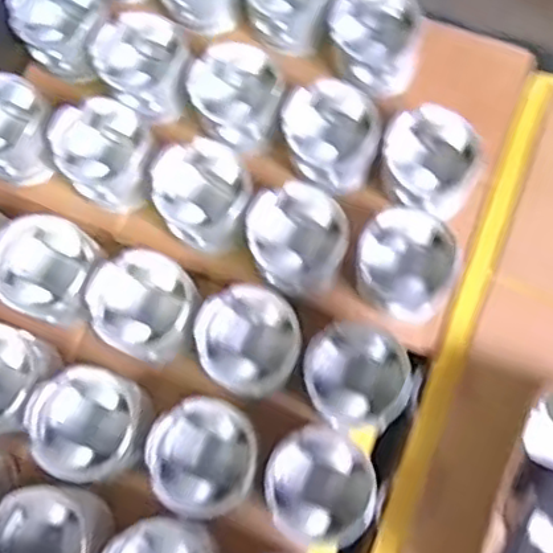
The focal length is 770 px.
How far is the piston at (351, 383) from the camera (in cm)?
71.0
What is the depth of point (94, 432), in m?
0.65
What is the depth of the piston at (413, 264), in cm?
73.7
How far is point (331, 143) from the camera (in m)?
0.74
